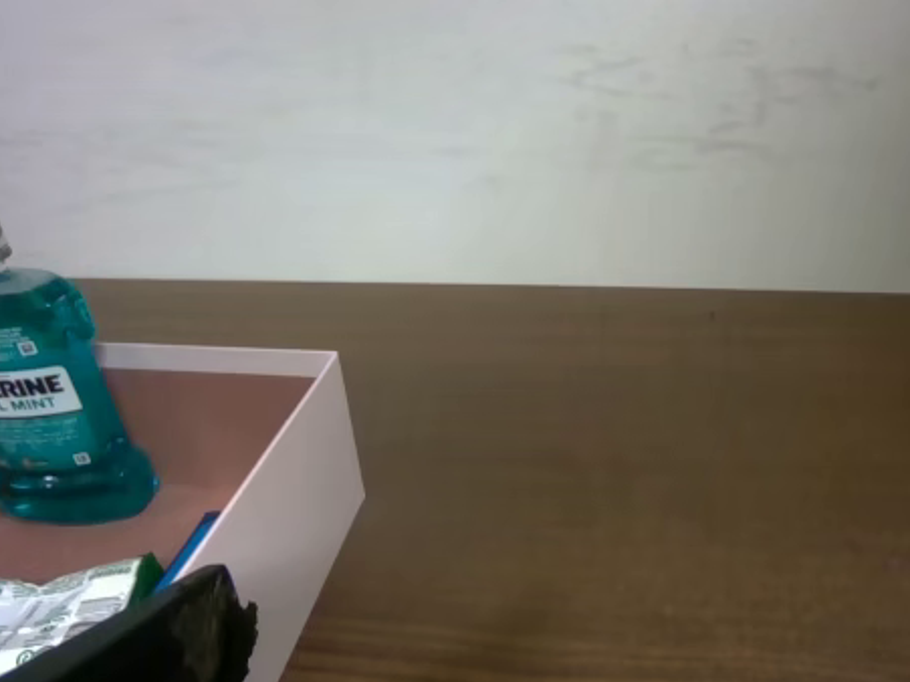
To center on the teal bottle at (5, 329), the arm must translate left.
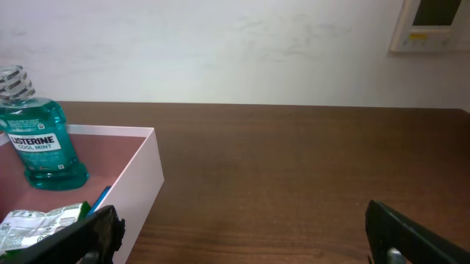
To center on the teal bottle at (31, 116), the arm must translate left.
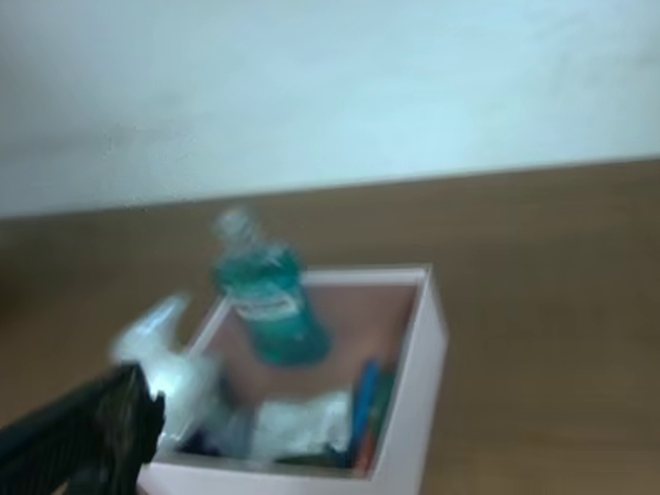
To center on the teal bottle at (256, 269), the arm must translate left.
